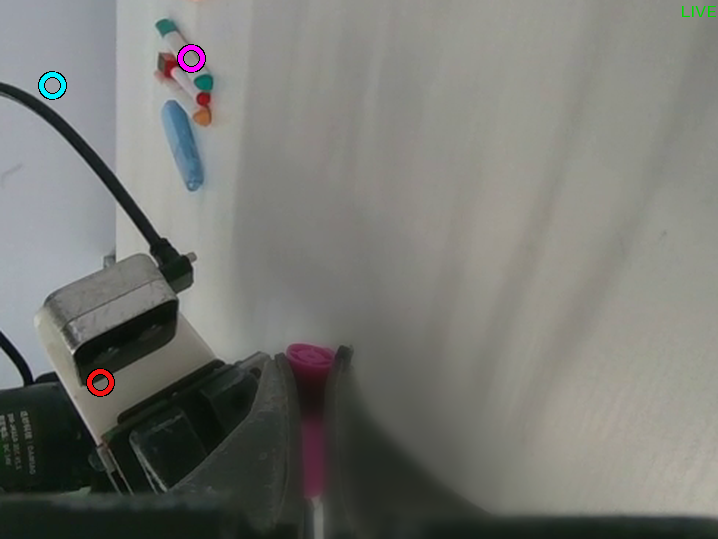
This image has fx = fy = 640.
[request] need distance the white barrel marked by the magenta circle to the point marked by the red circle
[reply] Straight line: 30.8 cm.
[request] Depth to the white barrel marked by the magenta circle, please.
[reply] The white barrel marked by the magenta circle sits about 47.1 cm away.
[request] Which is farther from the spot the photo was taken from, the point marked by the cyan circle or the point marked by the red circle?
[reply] The point marked by the cyan circle is deeper.
